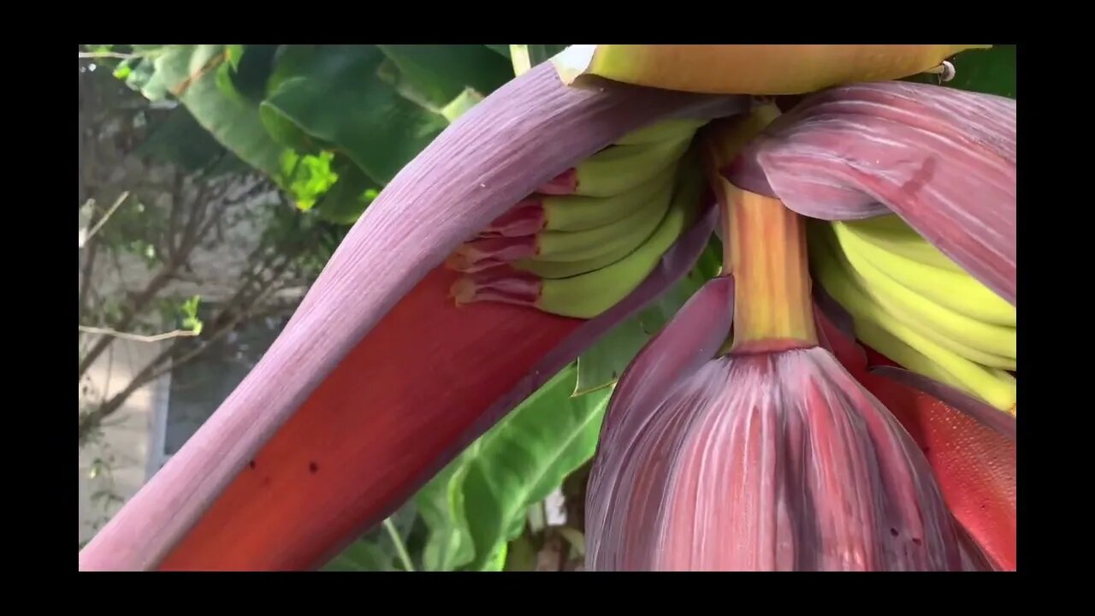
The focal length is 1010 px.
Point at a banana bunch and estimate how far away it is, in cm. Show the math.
Pixel: (589, 228)
Edges: (462, 303), (705, 123)
Apparent size = sqrt((705 - 462)**2 + (303 - 123)**2) = 302 px
Actual size ~ 11.4 cm
Distance = focal length * actual size / apparent size = 1010 * 11.4 / 302 = 38.1 cm
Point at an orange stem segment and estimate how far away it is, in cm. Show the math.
Pixel: (769, 273)
Edges: (755, 194), (780, 347)
Apparent size = sqrt((780 - 755)**2 + (347 - 194)**2) = 155 px
Actual size ~ 5.8 cm
Distance = focal length * actual size / apparent size = 1010 * 5.8 / 155 = 37.8 cm
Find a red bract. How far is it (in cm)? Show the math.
Pixel: (392, 350)
Edges: (129, 569), (644, 92)
Apparent size = sqrt((644 - 129)**2 + (569 - 92)**2) = 702 px
Actual size ~ 23.0 cm
Distance = focal length * actual size / apparent size = 1010 * 23.0 / 702 = 33.1 cm
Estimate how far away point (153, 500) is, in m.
0.308
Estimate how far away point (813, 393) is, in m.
0.338
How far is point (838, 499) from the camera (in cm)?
31.5
